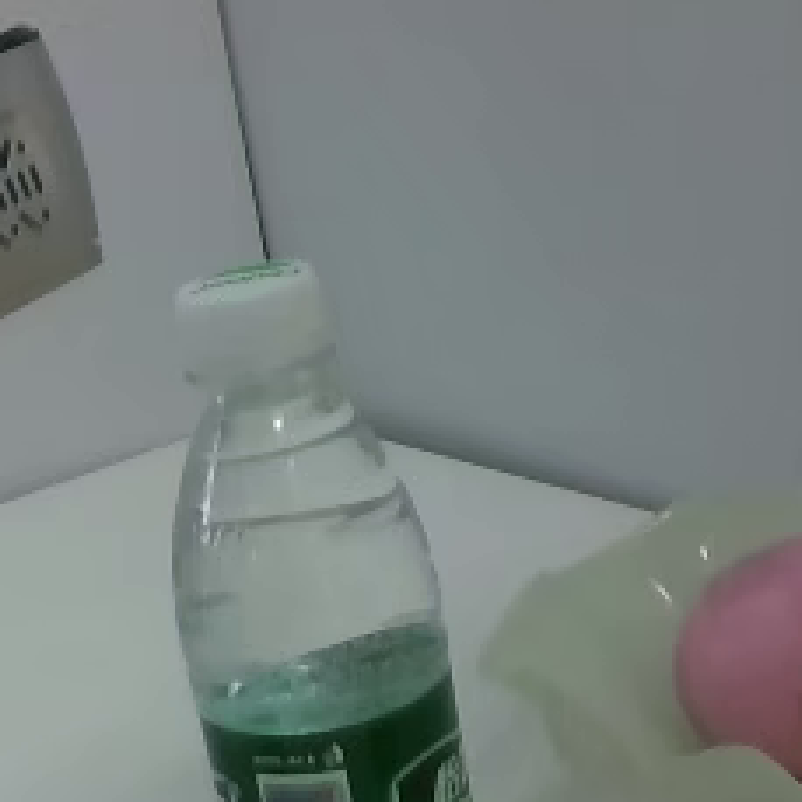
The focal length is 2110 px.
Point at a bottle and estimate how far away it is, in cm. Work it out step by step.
Location: (344, 730)
Edges: (187, 677), (444, 623)
Apparent size = √((444 - 187)² + (677 - 623)²) = 263 px
Actual size ≈ 5.9 cm
Distance = focal length · actual size / apparent size = 2110 · 5.9 / 263 = 47.3 cm
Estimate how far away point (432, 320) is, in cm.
90.3
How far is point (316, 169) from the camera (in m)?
0.946
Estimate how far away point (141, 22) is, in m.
0.950
